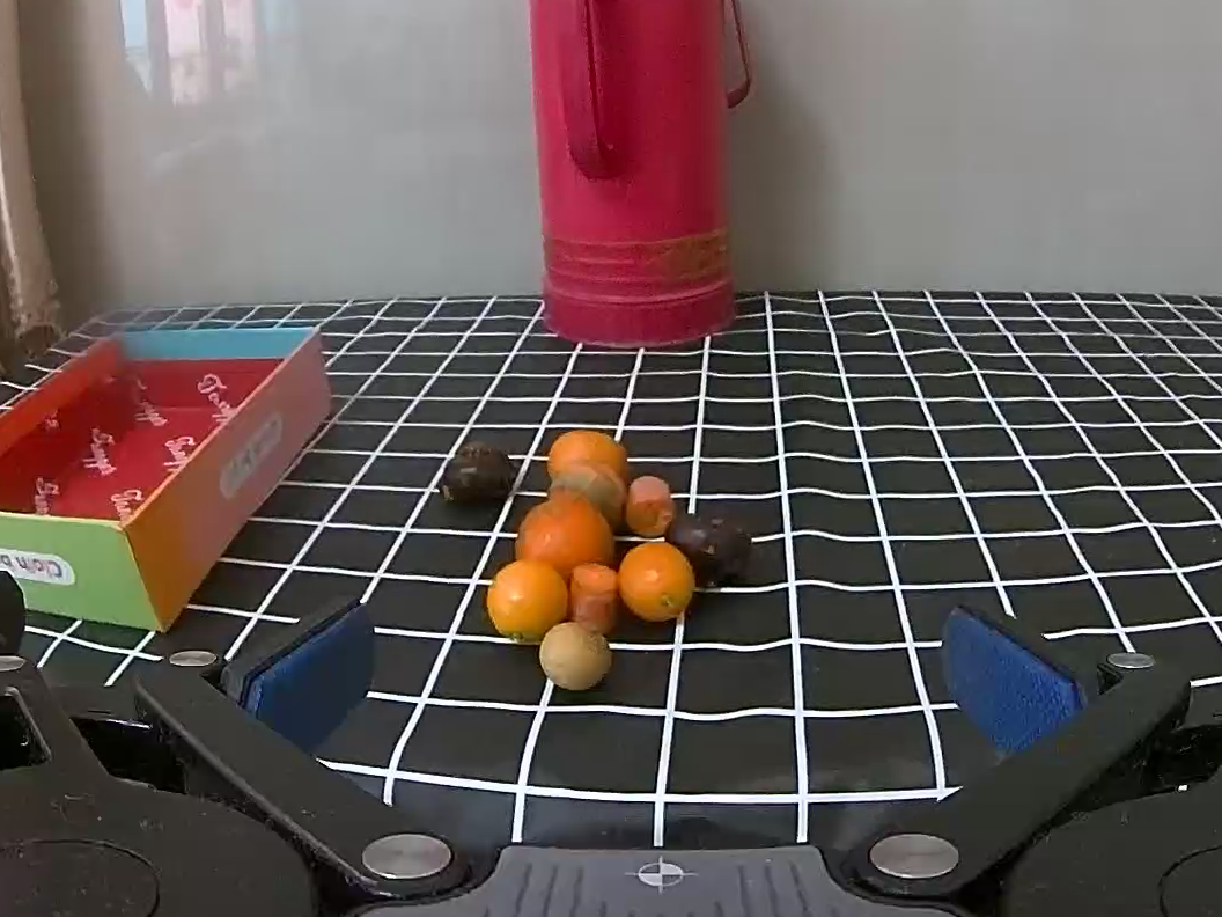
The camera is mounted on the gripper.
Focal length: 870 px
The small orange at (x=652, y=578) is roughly 2.9 cm across.
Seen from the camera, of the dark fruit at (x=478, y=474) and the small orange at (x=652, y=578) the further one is the dark fruit.
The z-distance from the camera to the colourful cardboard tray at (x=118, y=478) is 43.7 cm.
